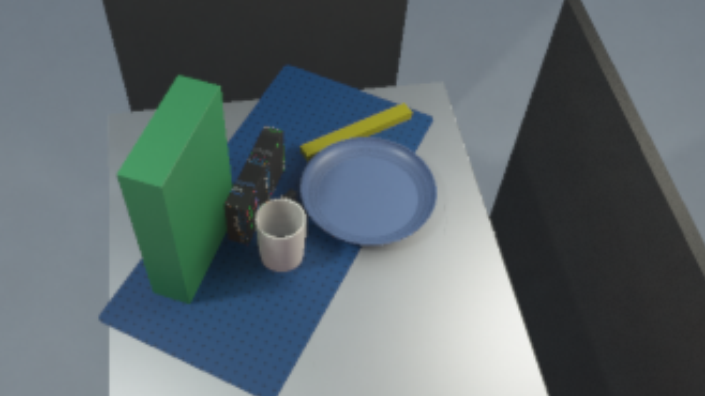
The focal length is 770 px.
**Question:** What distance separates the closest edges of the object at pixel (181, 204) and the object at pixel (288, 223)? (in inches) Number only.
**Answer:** 2

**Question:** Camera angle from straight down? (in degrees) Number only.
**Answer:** 38

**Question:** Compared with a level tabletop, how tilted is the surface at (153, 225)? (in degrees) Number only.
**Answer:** 90

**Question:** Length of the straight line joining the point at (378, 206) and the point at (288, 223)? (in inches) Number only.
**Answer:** 6

